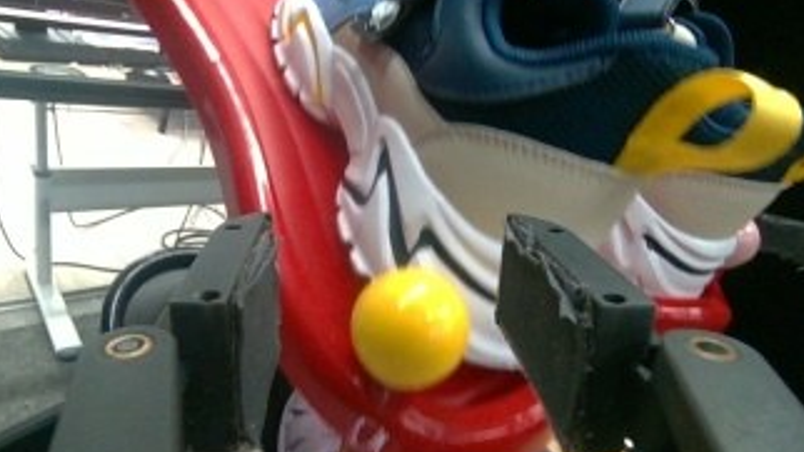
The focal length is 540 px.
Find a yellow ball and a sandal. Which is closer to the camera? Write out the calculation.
Yellow ball: at (410, 313), depth ≈ 13.4 cm
Sandal: at (308, 443), depth ≈ 31.9 cm
Comparison: 13.4 < 31.9
Closer to the camera: yellow ball
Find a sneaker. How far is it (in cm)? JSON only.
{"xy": [503, 83], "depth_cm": 14.2}
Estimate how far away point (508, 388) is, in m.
0.17
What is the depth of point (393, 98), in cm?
17.9
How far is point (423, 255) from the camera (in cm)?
16.1
